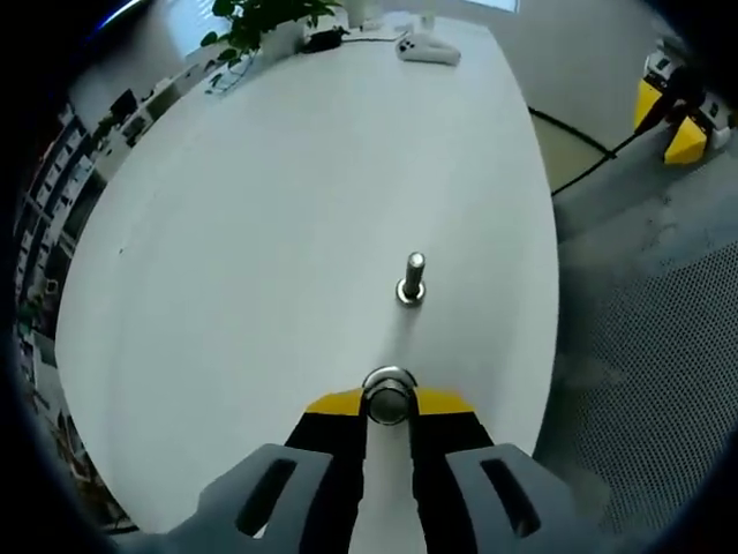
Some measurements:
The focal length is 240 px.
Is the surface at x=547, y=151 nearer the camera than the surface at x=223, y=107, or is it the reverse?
surface at x=223, y=107
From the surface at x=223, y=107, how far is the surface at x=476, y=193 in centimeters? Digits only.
56.3
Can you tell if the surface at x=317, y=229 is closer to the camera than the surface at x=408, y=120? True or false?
true
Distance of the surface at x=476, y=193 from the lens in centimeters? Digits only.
21.8
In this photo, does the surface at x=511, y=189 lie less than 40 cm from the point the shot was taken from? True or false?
true
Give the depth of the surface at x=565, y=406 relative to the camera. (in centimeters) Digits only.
14.3
